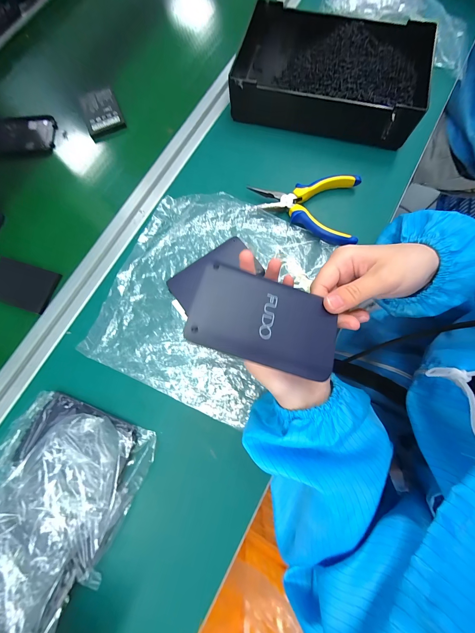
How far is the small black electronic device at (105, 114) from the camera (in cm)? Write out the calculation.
Edges: (93, 91), (109, 133)
Actual size across the line of sight ~ 7.4 cm
Size in pixels = sqrt((109 - 93)**2 + (133 - 91)**2) = 45 px
Focal length ~ 240 px
Distance from the camera = focal length * actual size / size in pixels = 240 * 7.4 / 45 = 39.5 cm
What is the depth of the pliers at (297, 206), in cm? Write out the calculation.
Edges: (253, 191), (360, 178)
Actual size across the line of sight ~ 14.4 cm
Size in pixels = sqrt((360 - 253)**2 + (191 - 178)**2) = 108 px
Distance from the camera = focal length * actual size / size in pixels = 240 * 14.4 / 108 = 32.0 cm
